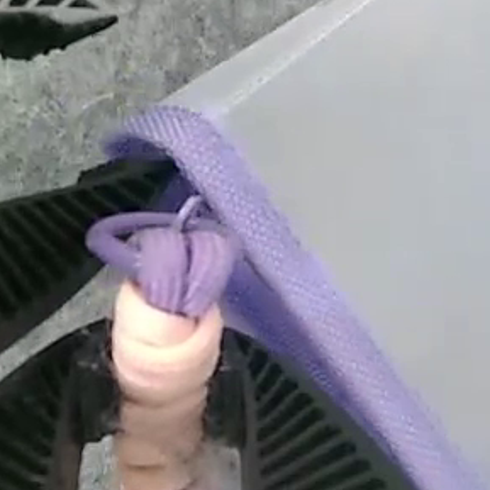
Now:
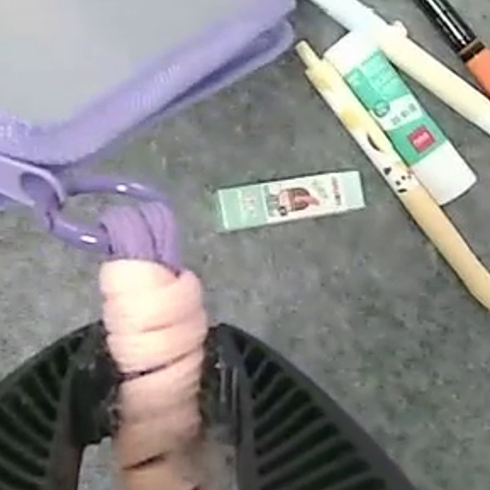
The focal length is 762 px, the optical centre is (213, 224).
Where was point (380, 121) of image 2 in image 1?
out of view
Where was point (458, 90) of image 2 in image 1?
out of view
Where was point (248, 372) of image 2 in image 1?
on the gripper
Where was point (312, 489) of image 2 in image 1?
on the gripper
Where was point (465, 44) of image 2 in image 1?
out of view
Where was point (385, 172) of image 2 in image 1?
out of view
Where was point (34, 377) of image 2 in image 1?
on the gripper
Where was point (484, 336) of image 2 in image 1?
out of view
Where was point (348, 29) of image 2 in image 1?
out of view
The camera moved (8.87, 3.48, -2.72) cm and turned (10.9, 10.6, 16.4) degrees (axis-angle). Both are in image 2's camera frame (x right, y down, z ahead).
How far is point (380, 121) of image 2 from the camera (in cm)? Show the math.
In image 1: out of view, so can't triangulate
Depth ≈ 31.5 cm
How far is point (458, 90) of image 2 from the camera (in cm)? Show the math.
In image 1: out of view, so can't triangulate
Depth ≈ 32.1 cm
